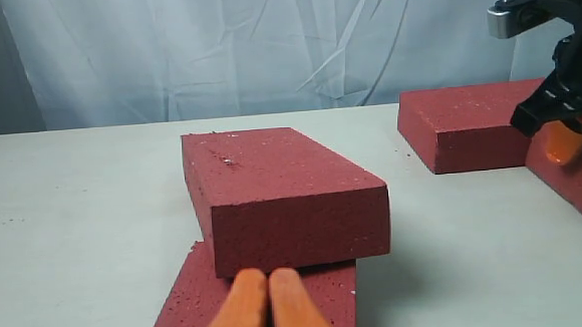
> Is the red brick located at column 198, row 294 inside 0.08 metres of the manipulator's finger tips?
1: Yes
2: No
2
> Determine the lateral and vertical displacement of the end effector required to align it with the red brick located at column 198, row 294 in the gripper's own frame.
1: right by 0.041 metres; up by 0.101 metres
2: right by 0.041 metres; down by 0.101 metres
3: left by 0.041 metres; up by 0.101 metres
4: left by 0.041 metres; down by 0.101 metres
4
